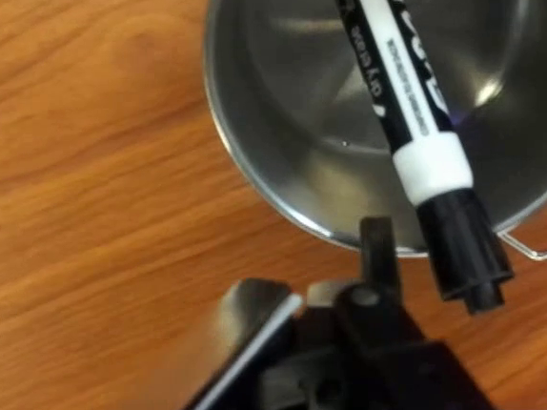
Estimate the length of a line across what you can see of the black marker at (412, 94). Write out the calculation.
Physical size: about 1.6 cm
Edge pixels: (374, 109), (436, 85)
Size in pixels = sqrt((436 - 374)^2 + (109 - 85)^2) = 66 px
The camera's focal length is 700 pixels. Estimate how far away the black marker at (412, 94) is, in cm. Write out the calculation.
Distance from the camera = focal length * physical size / size in pixels = 700 * 1.6 / 66 = 17.0 cm
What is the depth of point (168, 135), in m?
0.225
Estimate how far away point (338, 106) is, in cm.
22.6
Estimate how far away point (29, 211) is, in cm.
22.9
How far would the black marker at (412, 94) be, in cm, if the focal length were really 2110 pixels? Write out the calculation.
Distance from the camera = focal length * physical size / size in pixels = 2110 * 1.6 / 66 = 51.2 cm
